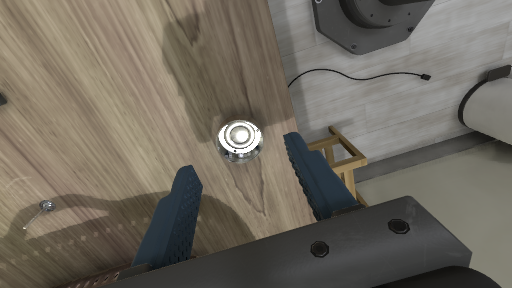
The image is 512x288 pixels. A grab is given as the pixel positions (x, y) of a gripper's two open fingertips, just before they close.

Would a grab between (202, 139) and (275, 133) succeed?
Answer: Yes

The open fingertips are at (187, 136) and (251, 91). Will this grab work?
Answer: No

